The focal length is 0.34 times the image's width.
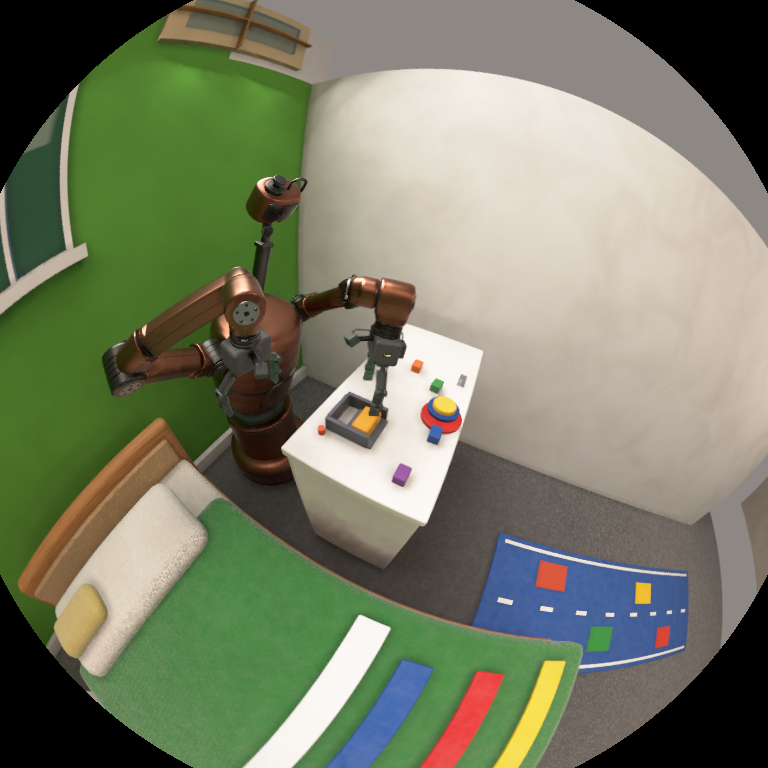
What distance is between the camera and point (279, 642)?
410 mm

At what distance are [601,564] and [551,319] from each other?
1.720m

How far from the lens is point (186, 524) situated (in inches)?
22.11

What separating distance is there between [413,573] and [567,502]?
128.0 cm

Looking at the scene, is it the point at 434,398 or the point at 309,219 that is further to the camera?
the point at 309,219

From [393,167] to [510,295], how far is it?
903 mm

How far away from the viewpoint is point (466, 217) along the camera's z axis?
40.41 inches

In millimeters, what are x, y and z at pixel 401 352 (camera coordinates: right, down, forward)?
(40, -72, 587)

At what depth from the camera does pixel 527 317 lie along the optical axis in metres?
1.168

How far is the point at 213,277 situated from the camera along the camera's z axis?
104.4cm

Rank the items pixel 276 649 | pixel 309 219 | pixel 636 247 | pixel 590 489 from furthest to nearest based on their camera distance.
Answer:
pixel 590 489, pixel 309 219, pixel 636 247, pixel 276 649

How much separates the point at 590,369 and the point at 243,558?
1788mm

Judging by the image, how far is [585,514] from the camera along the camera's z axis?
1.365 meters

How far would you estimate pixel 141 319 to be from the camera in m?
0.752

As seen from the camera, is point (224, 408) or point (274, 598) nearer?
point (224, 408)

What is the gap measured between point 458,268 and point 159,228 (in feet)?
4.712

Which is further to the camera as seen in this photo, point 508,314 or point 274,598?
point 508,314

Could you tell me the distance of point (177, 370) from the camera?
1.735 feet

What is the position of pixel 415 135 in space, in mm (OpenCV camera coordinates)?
(156, -1230, 850)

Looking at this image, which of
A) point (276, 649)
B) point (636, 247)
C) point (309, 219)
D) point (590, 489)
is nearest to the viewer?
point (276, 649)

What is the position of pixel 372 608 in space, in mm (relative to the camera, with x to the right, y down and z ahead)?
(-33, 641, 542)

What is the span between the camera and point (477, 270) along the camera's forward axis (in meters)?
1.159

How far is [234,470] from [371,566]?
102.7 centimetres
